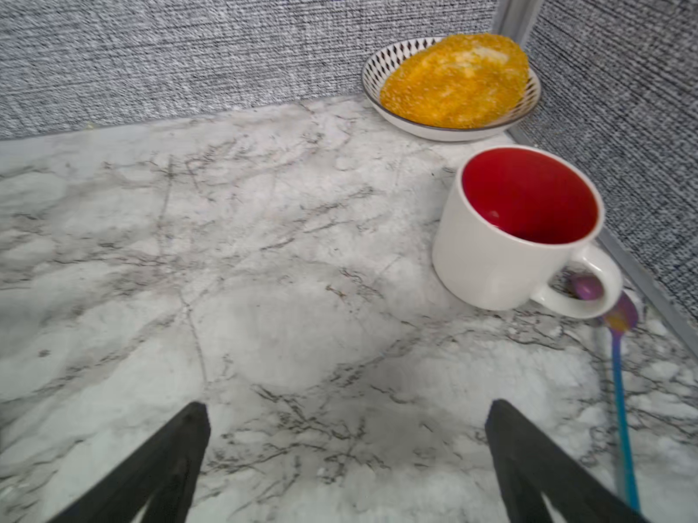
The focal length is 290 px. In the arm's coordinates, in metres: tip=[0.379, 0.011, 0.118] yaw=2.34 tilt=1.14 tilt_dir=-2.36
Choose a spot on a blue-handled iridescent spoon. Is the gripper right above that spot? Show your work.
Blue-handled iridescent spoon: pixel (619, 407)
Spot straight below the gripper: (354, 460)
Error right in the picture ≈ 0.164 m
Error up in the picture ≈ 0.026 m
Picture right, in the arm's axes = (cos(yaw), sin(yaw)) = (cos(2.34), sin(2.34)) = (-0.696, 0.718)
Picture up, in the arm's axes = (-sin(yaw), cos(yaw)) = (-0.718, -0.696)
Move = error right × picture right + error up × picture up = 0.164 × (-0.696, 0.718) + 0.026 × (-0.718, -0.696) = (-0.133, 0.100) m
Target = tip + move = (0.379, 0.011) + (-0.133, 0.100) = (0.246, 0.111) m
Distance to move = √((-0.133)² + 0.100²) = 0.166 m
Lined up (within 0.02 m)? 0.166 ≥ 0.02, so no
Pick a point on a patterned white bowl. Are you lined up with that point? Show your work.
Patterned white bowl: pixel (438, 131)
Spot straight below the gripper: (354, 460)
Error right in the picture ≈ 0.092 m
Error up in the picture ≈ 0.270 m
Picture right, in the arm's axes = (cos(yaw), sin(yaw)) = (cos(2.34), sin(2.34)) = (-0.696, 0.718)
Picture up, in the arm's axes = (-sin(yaw), cos(yaw)) = (-0.718, -0.696)
Move = error right × picture right + error up × picture up = 0.092 × (-0.696, 0.718) + 0.270 × (-0.718, -0.696) = (-0.258, -0.122) m
Target = tip + move = (0.379, 0.011) + (-0.258, -0.122) = (0.121, -0.111) m
Distance to move = √((-0.258)² + (-0.122)²) = 0.285 m
Lined up (within 0.02 m)? 0.285 ≥ 0.02, so no
